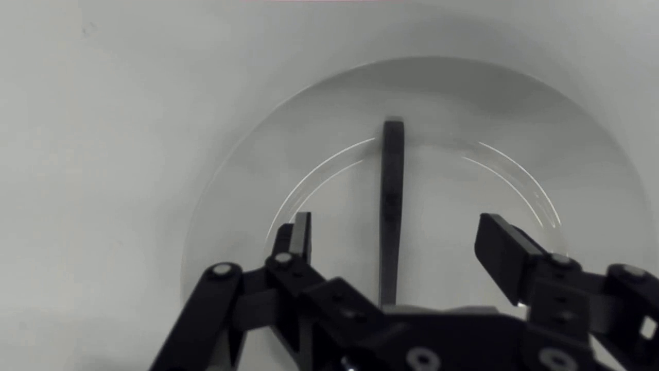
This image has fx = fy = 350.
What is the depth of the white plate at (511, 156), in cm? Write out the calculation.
True size ≈ 22.2 cm
Opposite edges: (218, 171), (643, 195)
Apparent size = sqrt((643 - 218)^2 + (195 - 171)^2) = 426 px
Depth = focal length * true size / apparent size = 350 * 22.2 / 426 = 18.2 cm
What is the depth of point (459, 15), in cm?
19.5
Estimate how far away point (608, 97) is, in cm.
20.2
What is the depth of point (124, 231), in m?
0.21
